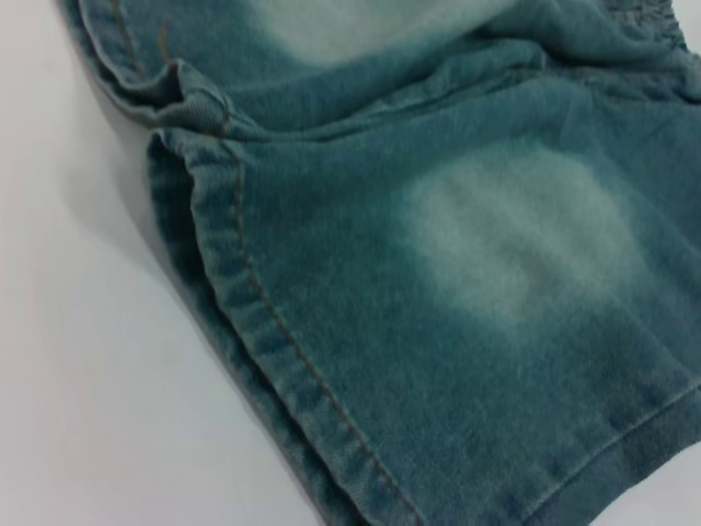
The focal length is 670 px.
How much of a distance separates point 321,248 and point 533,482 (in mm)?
110

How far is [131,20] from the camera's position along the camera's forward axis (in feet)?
0.853

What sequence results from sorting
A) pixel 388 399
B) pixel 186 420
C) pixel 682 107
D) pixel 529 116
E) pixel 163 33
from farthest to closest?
pixel 682 107, pixel 529 116, pixel 163 33, pixel 388 399, pixel 186 420

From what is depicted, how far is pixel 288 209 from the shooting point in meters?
0.233

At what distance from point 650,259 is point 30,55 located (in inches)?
11.81

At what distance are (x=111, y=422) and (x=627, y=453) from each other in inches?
7.62

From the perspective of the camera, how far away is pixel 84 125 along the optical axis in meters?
0.225

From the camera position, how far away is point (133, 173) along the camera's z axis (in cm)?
22.4

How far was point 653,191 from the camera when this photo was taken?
0.400m

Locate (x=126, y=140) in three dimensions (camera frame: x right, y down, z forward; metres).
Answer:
(-0.074, -0.043, 0.230)

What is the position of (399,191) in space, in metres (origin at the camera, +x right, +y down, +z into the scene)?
(0.023, -0.031, 0.279)

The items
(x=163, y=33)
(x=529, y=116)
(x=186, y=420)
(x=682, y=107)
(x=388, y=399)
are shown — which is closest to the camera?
(x=186, y=420)

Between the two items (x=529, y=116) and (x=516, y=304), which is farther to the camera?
(x=529, y=116)

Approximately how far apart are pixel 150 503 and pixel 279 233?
0.096m

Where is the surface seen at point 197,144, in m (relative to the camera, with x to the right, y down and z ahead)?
(-0.044, -0.037, 0.205)

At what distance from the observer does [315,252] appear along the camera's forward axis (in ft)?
0.779

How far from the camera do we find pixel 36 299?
7.30 inches

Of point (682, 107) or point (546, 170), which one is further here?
point (682, 107)

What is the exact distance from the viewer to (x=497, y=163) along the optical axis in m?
0.331

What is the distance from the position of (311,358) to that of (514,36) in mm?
262

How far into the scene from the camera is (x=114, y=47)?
24.6cm

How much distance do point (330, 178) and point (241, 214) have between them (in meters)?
0.041

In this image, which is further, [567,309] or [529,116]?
[529,116]
